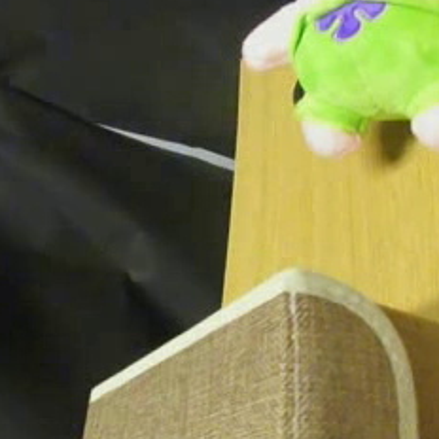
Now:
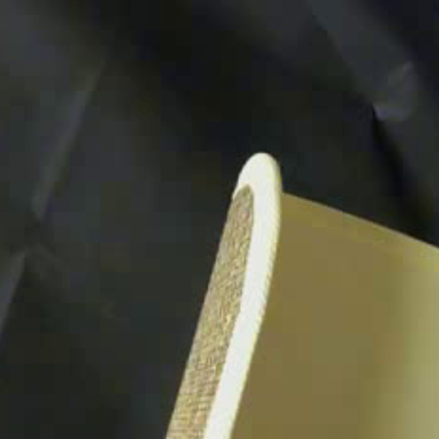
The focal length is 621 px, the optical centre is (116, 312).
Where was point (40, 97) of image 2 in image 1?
out of view
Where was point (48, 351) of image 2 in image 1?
out of view
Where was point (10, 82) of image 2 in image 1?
out of view
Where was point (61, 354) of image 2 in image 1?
out of view
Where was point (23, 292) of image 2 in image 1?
out of view
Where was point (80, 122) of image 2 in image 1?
out of view
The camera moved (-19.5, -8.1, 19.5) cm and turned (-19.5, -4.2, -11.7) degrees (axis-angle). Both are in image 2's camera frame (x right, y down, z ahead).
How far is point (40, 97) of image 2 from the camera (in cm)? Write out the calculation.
Same point in image 1: out of view, so can't triangulate
Depth by eye ≈ 62.5 cm
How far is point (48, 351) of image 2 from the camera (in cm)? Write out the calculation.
Same point in image 1: out of view, so can't triangulate
Depth by eye ≈ 69.2 cm
